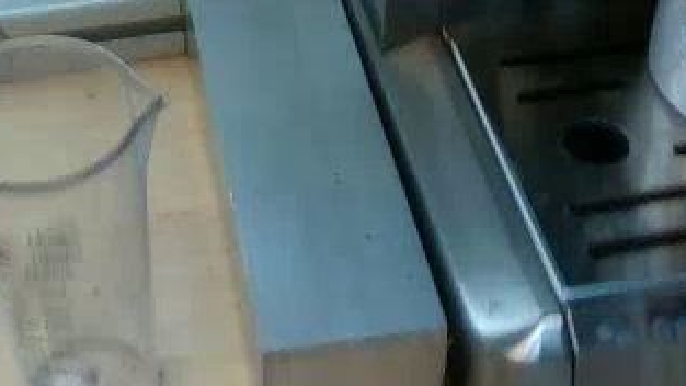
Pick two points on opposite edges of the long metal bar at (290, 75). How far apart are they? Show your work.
Real span ≈ 5.1 cm
Edges: (204, 92), (361, 62)
Span in the image = √((361 − 204)² + (92 − 62)²) = 160 px
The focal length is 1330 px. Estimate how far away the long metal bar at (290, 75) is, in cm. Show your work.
Distance from the camera = focal length × real span / span in the image = 1330 × 5.1 / 160 = 42.4 cm
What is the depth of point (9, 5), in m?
0.488
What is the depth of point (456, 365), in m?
0.370
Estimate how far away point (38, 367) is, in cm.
36.5
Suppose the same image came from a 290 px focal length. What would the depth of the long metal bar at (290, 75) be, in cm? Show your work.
Distance from the camera = focal length × real span / span in the image = 290 × 5.1 / 160 = 9.2 cm
